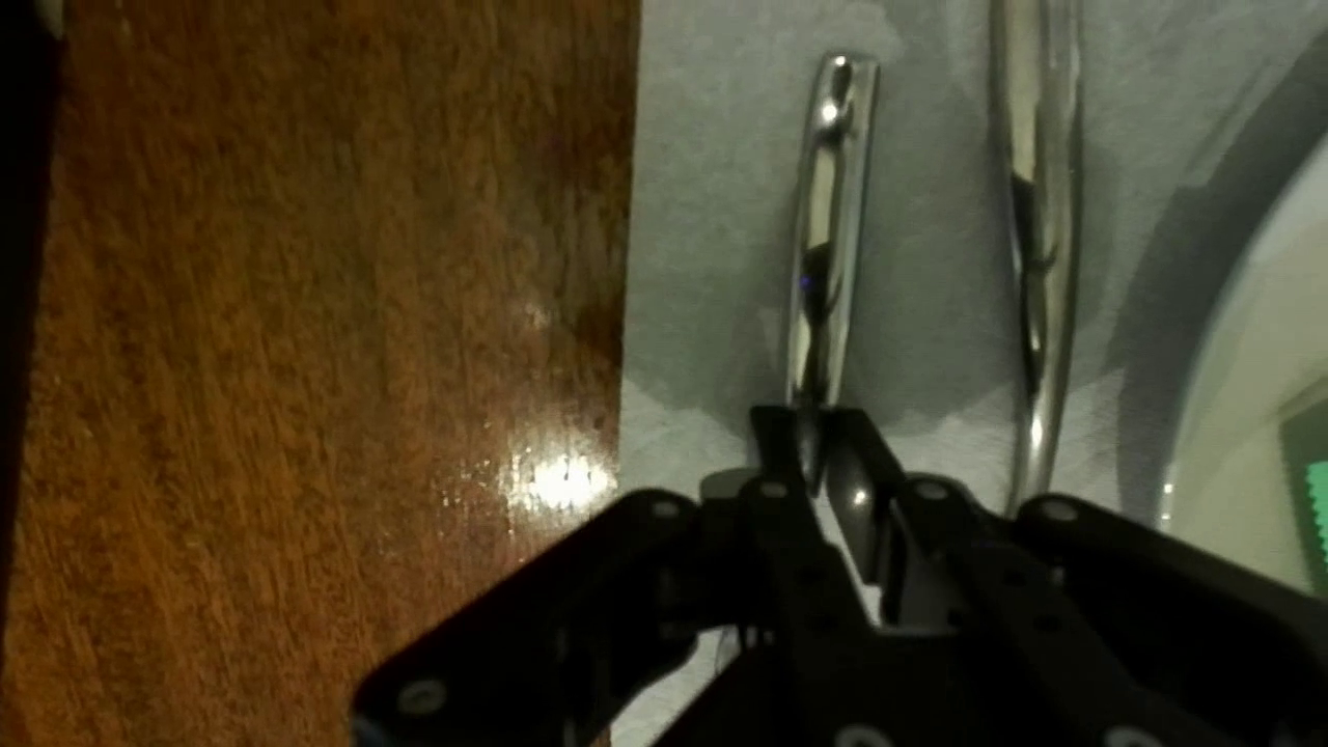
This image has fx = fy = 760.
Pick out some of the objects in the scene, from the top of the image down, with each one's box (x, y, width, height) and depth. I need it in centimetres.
1. white paper placemat: [613, 0, 715, 747]; 15.6 cm
2. white plate: [1158, 138, 170, 453]; 16.1 cm

